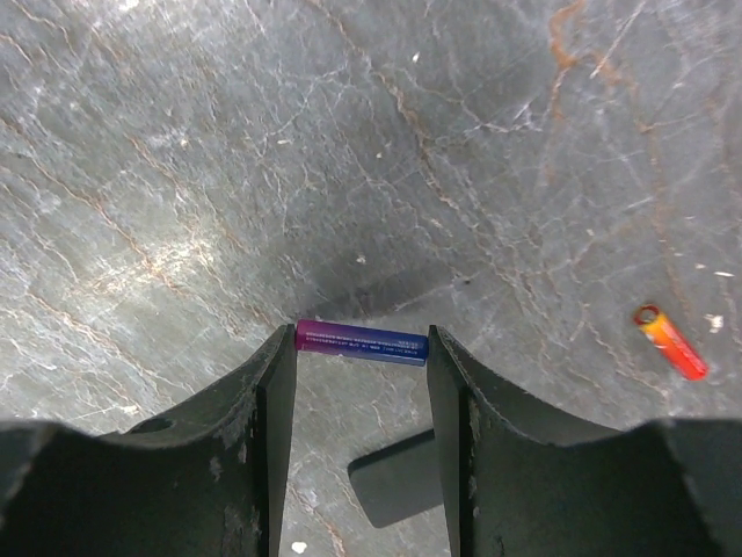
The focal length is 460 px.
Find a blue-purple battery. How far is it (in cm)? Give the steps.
Pixel: (336, 339)
Endpoints: (359, 358), (363, 327)
Size in pixels = √((363 - 359)² + (358 - 327)²) = 31 px
Physical size ≈ 1.0 cm
Depth = focal length × physical size / size in pixels = 460 × 1.0 / 31 = 14.8 cm
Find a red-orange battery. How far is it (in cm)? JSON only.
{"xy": [653, 322], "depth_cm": 17.1}
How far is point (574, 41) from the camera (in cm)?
13.5
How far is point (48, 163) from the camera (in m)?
0.12
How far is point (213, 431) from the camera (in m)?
0.07
